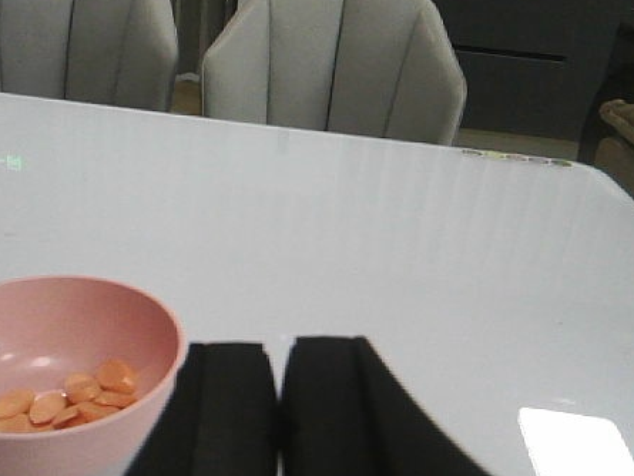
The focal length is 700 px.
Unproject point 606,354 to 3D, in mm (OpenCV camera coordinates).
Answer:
(201, 80, 518)

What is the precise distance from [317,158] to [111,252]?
1.080 ft

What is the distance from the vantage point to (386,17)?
1290 millimetres

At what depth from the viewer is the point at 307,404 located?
105 mm

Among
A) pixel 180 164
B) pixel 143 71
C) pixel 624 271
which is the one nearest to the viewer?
pixel 624 271

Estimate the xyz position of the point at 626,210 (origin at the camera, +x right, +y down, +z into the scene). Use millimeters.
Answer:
(329, -31, 785)

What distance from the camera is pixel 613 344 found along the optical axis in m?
0.533

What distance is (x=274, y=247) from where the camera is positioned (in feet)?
1.955

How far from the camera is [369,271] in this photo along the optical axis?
1.901 ft

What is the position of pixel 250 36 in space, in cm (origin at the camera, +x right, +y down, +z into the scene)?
(-12.2, -36.8, 125.8)

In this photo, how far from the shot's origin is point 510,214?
2.417 feet

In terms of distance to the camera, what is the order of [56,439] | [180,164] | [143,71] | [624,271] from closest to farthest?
1. [56,439]
2. [624,271]
3. [180,164]
4. [143,71]

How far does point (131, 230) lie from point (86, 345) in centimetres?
19.8

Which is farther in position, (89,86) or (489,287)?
(89,86)

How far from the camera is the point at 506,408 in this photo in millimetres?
444

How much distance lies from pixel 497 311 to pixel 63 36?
1108 millimetres

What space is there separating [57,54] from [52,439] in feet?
3.965

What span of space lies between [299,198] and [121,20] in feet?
2.599

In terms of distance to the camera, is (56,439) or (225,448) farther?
(56,439)

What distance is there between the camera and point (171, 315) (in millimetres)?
387

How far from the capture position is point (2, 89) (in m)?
1.325

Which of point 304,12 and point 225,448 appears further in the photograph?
point 304,12

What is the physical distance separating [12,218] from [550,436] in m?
0.442
